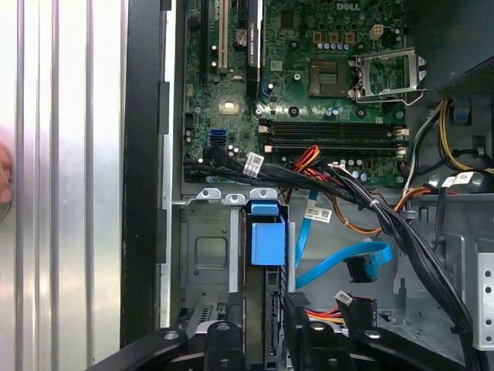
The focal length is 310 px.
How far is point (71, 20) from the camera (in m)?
0.351
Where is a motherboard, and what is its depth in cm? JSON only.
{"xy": [276, 69], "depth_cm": 33.8}
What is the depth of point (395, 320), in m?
0.339
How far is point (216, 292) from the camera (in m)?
0.340
